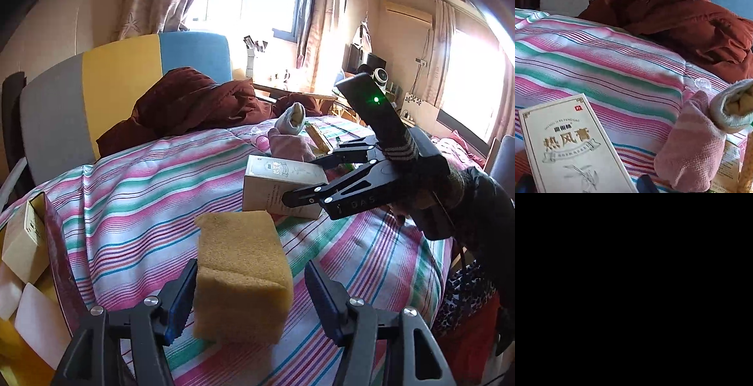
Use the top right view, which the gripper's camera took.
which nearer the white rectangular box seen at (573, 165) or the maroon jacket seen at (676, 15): the white rectangular box
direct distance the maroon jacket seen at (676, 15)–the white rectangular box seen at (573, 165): 25.2 cm
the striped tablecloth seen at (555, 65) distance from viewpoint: 22.4 cm
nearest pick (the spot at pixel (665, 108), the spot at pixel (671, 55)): the spot at pixel (665, 108)
